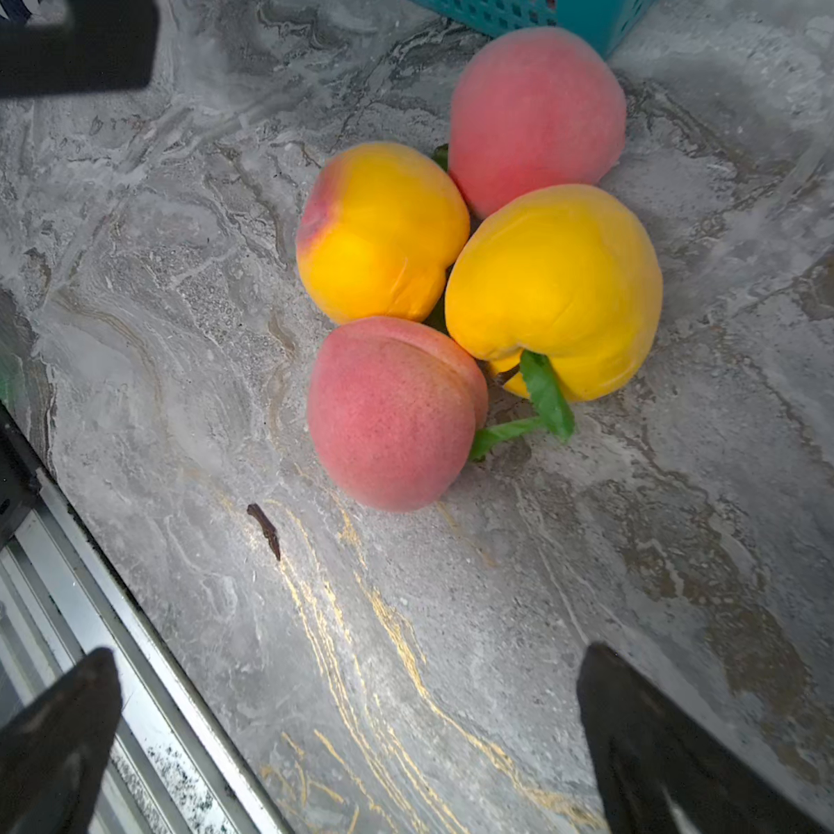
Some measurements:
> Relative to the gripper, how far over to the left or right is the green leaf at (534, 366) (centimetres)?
Right: 7cm.
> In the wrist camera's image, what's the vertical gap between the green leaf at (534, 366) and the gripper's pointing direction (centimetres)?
Up: 2cm.
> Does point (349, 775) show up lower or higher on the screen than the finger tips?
Lower.
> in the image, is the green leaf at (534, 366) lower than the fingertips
No.
